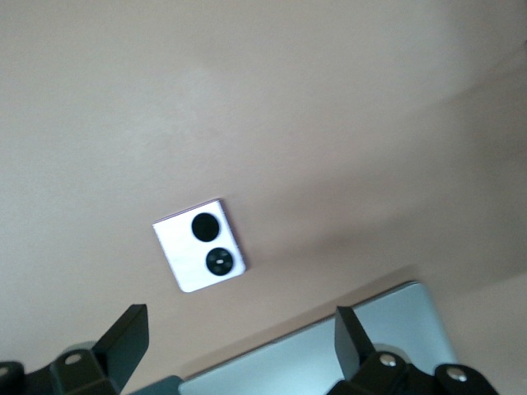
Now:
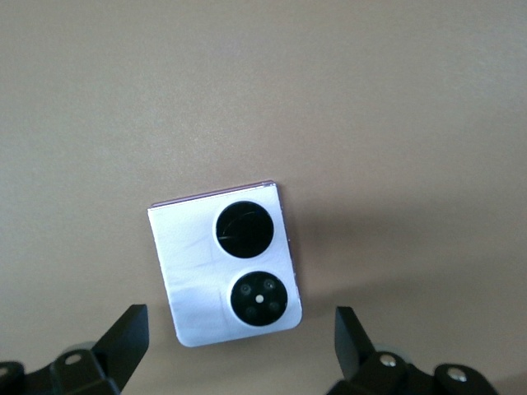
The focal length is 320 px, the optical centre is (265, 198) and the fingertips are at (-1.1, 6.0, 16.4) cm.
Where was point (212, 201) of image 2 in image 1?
[186, 215]
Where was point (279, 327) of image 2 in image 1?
[234, 274]
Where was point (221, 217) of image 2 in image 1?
[193, 222]
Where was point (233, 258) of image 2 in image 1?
[203, 243]
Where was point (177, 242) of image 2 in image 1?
[171, 239]
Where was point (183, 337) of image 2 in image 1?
[185, 288]
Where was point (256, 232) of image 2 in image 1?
[211, 227]
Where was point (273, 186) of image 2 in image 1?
[217, 201]
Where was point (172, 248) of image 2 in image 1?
[169, 243]
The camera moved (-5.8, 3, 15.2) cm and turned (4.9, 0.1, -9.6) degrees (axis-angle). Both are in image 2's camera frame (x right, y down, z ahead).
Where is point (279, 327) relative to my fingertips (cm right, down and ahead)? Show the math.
Same point in image 1: (234, 274)
Lens distortion: small
With the camera's turn undone = (234, 274) rotated by (-4.9, -0.1, 9.6) degrees = (218, 297)
Disparity in x = 218 - 279 = -61 px
Pixels from centre = 218 - 265 = -47 px
Depth = (focal length × move right - pixels from centre × move ahead) / disparity = (320 × (-5.8) - (-47) × 15.2) / (-61) = (-1856 - (-714.4)) / (-61) = -1141.6 / (-61) = 18.7 cm
Right of the camera = (x - centre x) × depth / focal length = (279 - 265) × 18.7 / 320 = 0.8 cm
Down from the camera = (y - centre y) × depth / focal length = (327 - 198) × 18.7 / 320 = 7.5 cm
Offset = (right, down, depth) - fingertips = (0.8, 7.5, 18.7) - (-1.1, 6.0, 16.4) = (1.9, 1.5, 2.3) cm
Would closing now pinch that exact spot? no
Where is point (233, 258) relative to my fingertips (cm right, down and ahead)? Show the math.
Same point in image 1: (203, 243)
Lens distortion: small
With the camera's turn undone = (203, 243) rotated by (-4.9, -0.1, 9.6) degrees = (192, 260)
Disparity in x = 192 - 233 = -41 px
Pixels from centre = 192 - 265 = -73 px
Depth = (focal length × move right - pixels from centre × move ahead) / disparity = (320 × (-5.8) - (-73) × 15.2) / (-41) = (-1856 - (-1109.6)) / (-41) = -746.4 / (-41) = 18.2 cm
Right of the camera = (x - centre x) × depth / focal length = (233 - 265) × 18.2 / 320 = -1.8 cm
Down from the camera = (y - centre y) × depth / focal length = (258 - 198) × 18.2 / 320 = 3.4 cm
Offset = (right, down, depth) - fingertips = (-1.8, 3.4, 18.2) - (-1.1, 6.0, 16.4) = (-0.7, -2.6, 1.8) cm
Would closing now pinch that exact spot? no
